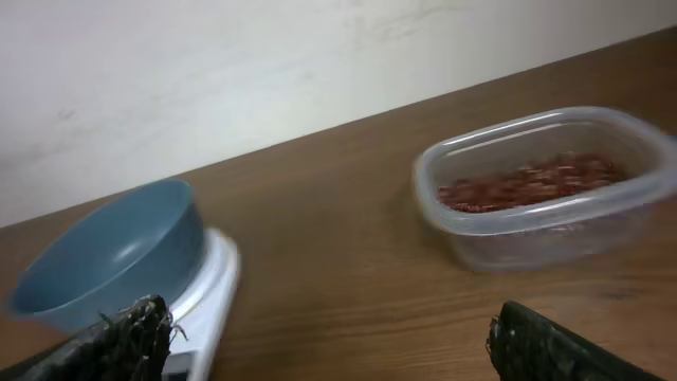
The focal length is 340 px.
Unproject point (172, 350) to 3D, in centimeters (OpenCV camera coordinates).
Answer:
(-13.5, 13.4, 28.4)

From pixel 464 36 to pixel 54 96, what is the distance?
2.341 ft

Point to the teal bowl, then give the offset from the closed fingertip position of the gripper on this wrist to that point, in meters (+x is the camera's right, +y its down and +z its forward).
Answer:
(106, 254), offset (-0.249, 0.035, 0.276)

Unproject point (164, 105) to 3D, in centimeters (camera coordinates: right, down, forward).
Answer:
(-30.6, -15.2, 61.2)

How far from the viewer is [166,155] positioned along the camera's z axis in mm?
669

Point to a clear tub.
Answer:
(550,238)

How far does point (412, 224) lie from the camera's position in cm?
34.7

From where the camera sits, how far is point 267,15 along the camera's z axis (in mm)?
525

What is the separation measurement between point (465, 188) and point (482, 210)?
34mm

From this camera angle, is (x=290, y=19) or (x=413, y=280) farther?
(x=290, y=19)

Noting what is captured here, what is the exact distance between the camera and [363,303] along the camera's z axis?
0.289 metres

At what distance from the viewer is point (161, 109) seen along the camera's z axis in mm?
617

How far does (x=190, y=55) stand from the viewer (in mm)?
562

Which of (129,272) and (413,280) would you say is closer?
(129,272)

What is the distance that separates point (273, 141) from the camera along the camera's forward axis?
0.644 meters

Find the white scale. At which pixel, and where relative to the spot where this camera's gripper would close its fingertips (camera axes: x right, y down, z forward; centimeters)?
(212,286), offset (-11.6, 5.6, 22.9)

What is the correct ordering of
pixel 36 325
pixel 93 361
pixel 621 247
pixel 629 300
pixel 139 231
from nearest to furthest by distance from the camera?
pixel 93 361 < pixel 629 300 < pixel 621 247 < pixel 139 231 < pixel 36 325

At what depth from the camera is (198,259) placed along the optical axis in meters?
0.318

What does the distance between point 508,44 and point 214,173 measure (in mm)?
539

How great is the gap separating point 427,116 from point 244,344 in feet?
1.337
